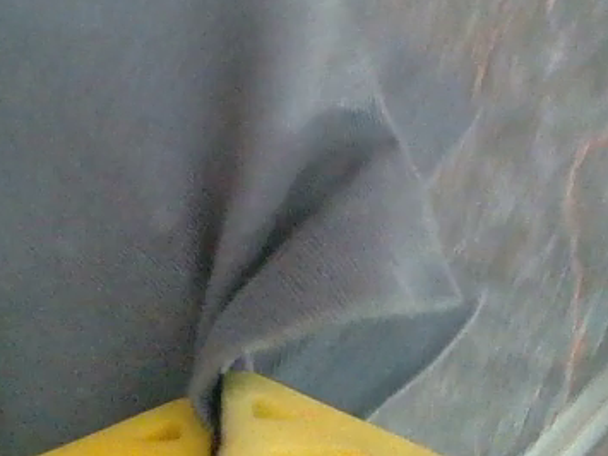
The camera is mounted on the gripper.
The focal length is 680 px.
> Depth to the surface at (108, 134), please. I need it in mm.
About 193 mm.
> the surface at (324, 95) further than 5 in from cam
yes
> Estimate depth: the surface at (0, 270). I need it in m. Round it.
The surface at (0, 270) sits about 0.18 m away.
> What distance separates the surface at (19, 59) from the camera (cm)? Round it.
The surface at (19, 59) sits about 19 cm away.
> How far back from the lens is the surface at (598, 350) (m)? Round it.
The camera is 0.30 m from the surface at (598, 350).
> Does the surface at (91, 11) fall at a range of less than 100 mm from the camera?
no
